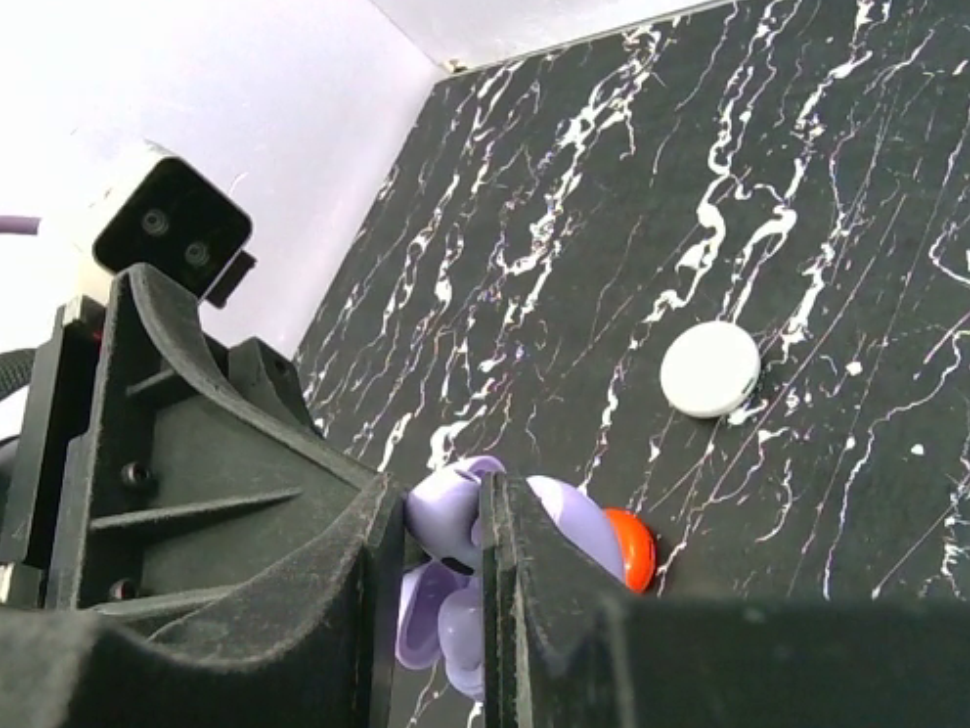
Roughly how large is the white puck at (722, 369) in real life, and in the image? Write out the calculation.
Actual size ≈ 4.9 cm
Edge pixels: (661, 369), (759, 369)
Size in the image = 759 - 661 = 98 px
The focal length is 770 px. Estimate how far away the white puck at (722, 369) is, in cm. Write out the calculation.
Distance = focal length · actual size / size in the image = 770 · 4.9 / 98 = 38.5 cm
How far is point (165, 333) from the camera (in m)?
0.194
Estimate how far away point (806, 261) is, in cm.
38.3
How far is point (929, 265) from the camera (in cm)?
33.9
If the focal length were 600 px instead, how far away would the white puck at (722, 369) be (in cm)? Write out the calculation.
Distance = focal length · actual size / size in the image = 600 · 4.9 / 98 = 30.0 cm
